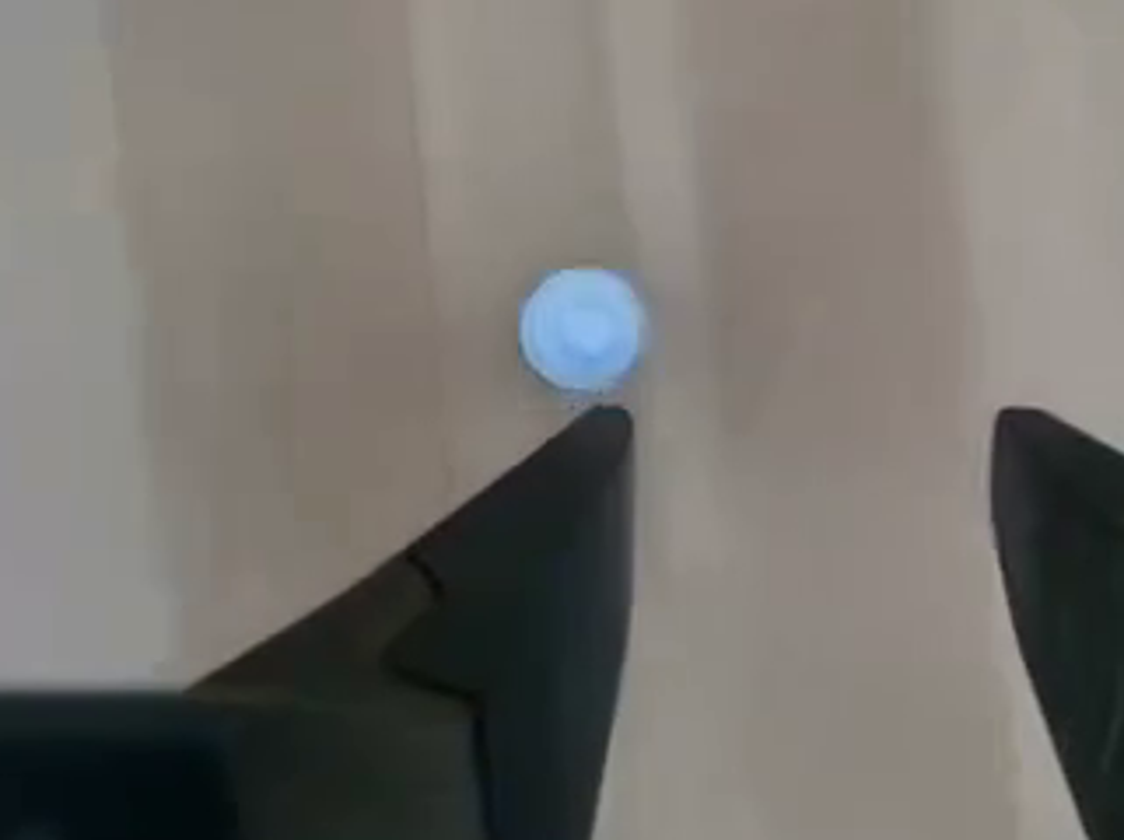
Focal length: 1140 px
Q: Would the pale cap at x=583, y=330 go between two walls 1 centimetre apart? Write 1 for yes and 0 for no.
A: 0
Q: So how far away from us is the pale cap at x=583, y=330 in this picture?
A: 192 millimetres
